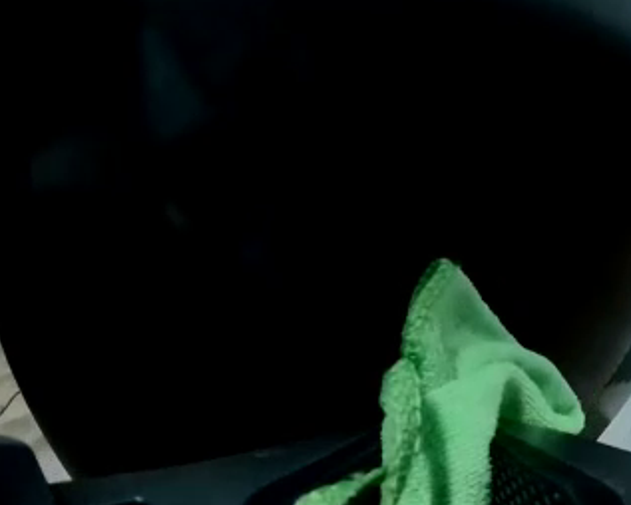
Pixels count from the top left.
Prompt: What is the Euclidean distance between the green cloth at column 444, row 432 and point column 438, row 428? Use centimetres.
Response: 0.2 cm

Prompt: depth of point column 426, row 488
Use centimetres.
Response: 6.7 cm

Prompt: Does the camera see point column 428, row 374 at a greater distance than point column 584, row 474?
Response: Yes

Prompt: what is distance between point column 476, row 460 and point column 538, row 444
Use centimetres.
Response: 1.9 cm

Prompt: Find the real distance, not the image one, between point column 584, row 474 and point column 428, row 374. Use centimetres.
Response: 5.2 cm

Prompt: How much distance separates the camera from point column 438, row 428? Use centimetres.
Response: 7.2 cm

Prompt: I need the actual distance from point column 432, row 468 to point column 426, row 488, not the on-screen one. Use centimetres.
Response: 0.6 cm

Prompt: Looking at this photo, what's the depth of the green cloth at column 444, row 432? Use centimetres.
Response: 7.1 cm

